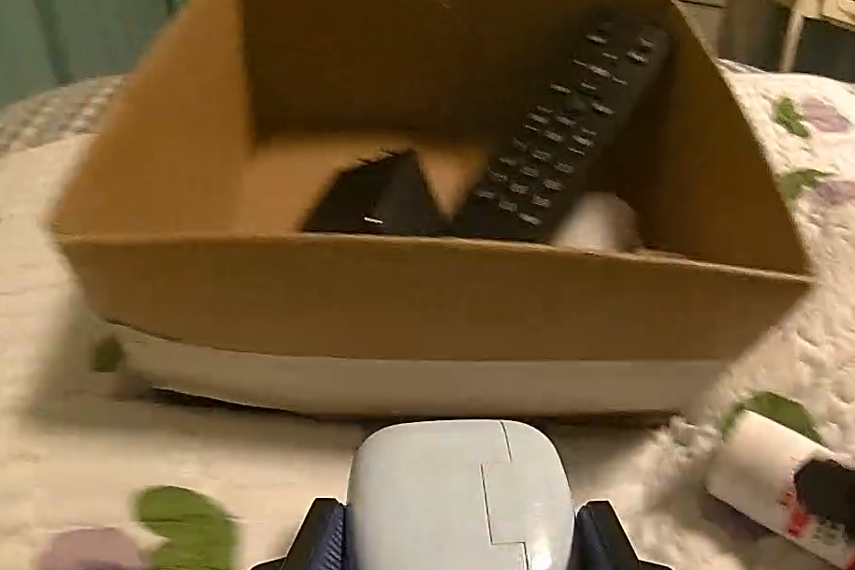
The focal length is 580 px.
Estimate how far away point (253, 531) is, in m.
0.15
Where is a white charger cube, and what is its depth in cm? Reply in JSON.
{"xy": [458, 511], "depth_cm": 10.7}
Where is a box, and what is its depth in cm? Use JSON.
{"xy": [302, 63], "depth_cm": 25.6}
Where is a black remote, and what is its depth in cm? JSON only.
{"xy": [536, 177], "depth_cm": 23.3}
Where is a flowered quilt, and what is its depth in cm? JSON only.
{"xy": [1, 494], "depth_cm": 14.7}
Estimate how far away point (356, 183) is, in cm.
21.1
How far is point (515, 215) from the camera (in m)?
0.23
